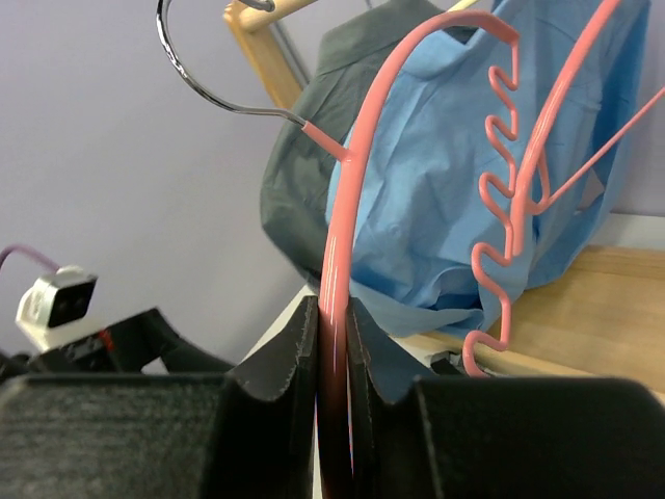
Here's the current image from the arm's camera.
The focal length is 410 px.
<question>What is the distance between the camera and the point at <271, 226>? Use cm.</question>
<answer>42.3 cm</answer>
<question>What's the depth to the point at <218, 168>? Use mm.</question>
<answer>866 mm</answer>
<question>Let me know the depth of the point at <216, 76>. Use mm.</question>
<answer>830 mm</answer>
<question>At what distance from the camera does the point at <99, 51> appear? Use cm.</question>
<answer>69.2 cm</answer>
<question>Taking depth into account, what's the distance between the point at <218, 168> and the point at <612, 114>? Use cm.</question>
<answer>69.9 cm</answer>
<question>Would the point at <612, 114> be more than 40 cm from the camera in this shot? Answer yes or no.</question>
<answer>yes</answer>
